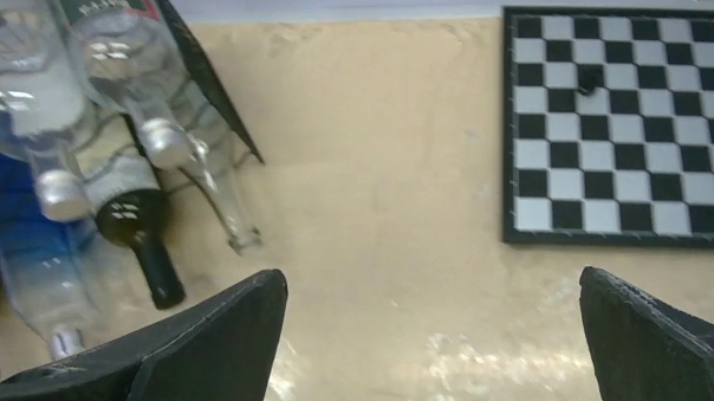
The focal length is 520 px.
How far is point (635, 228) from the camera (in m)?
0.538
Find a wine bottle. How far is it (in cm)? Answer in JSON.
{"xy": [130, 204], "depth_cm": 50.8}
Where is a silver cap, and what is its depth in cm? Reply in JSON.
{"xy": [64, 201], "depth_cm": 43.7}
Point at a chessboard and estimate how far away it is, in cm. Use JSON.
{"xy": [648, 156], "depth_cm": 56.9}
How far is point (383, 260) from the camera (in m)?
0.557
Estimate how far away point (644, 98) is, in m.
0.596
